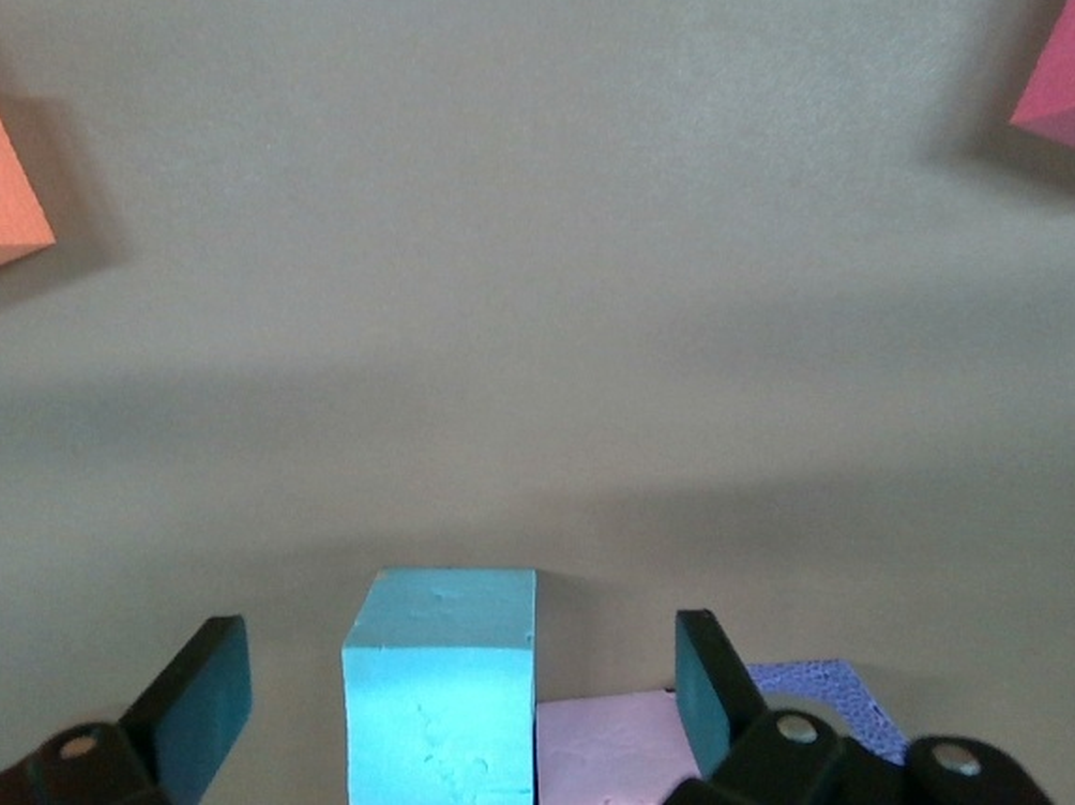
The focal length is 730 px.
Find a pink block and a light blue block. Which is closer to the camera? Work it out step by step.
Pink block: at (605, 749), depth ≈ 26.4 cm
Light blue block: at (438, 678), depth ≈ 23.1 cm
Comparison: 23.1 < 26.4
Closer to the camera: light blue block
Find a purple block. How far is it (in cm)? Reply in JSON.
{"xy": [822, 689], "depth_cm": 27.4}
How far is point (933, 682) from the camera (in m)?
0.292
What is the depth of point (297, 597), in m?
0.294
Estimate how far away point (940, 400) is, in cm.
27.2
